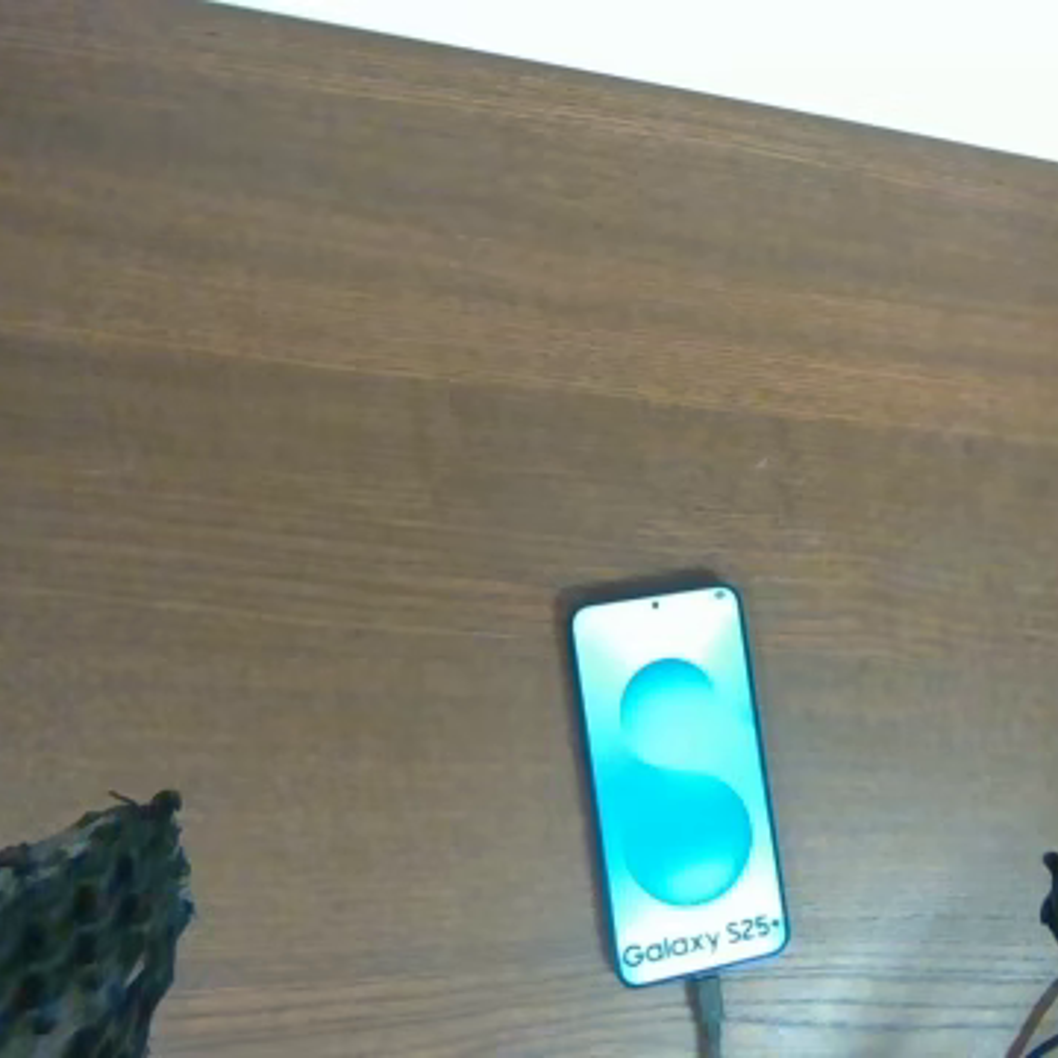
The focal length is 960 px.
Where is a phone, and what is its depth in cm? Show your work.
Location: (659, 645)
Edge pixels: (651, 595), (705, 971)
Span in pixels = √((705 − 651)² + (971 − 595)²) = 380 px
Physical span ≈ 15.6 cm
Distance from the camera = focal length × physical span / span in pixels = 960 × 15.6 / 380 = 39.4 cm
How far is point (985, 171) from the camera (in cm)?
47.5
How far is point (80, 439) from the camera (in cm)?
36.4
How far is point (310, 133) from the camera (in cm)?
39.6
